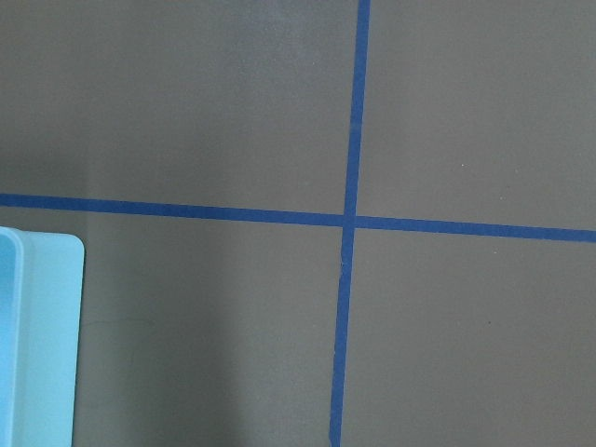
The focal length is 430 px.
Question: Tell me if the spot at (x=413, y=293) is beyond 60 centimeters from the camera. Write 1 for yes and 0 for no.
Answer: 0

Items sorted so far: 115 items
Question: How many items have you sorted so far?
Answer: I have sorted 115 items so far.

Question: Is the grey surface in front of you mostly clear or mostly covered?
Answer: The grey surface is mostly clear.

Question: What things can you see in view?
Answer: I can see a grey surface with crossing blue lines and part of a light blue plastic object, possibly a bin, at the left edge.

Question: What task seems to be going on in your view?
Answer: No clear task is visible.

Question: Tell me if the spot at (x=69, y=20) is nearer to the camera than 75 centimeters. Write 1 for yes and 0 for no.
Answer: 1

Question: Compare the depth of the bin near (x=37, y=335) and the spot at (x=395, y=67); which is closer to the camera?
Answer: The bin near (x=37, y=335)

